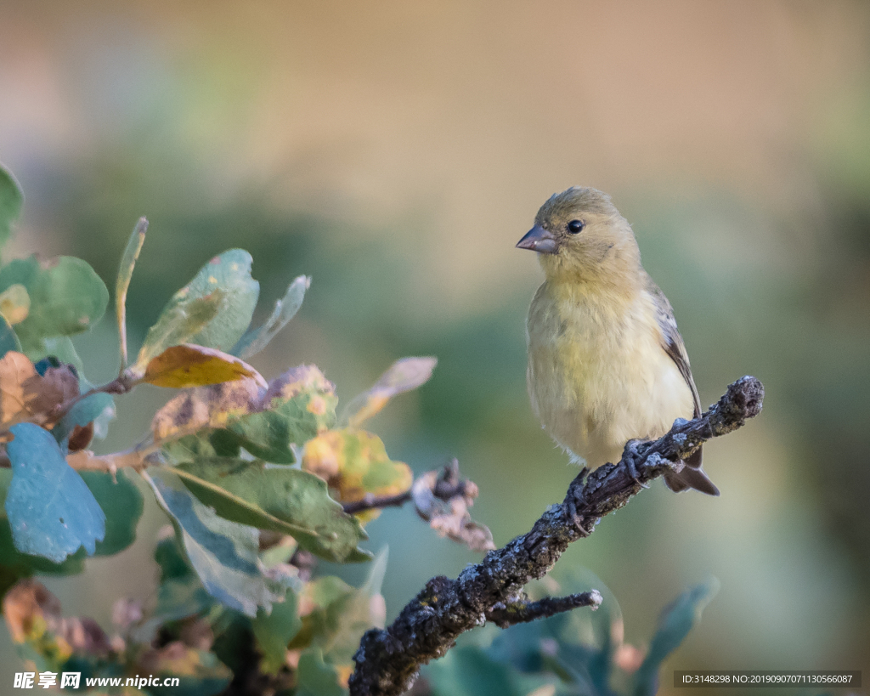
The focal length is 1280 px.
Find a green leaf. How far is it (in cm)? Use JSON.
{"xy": [274, 503], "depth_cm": 35.7}
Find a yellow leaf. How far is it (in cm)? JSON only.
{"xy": [196, 367], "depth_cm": 34.6}
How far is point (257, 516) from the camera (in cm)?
35.8
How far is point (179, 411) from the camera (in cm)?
36.1
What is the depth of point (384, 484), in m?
0.42
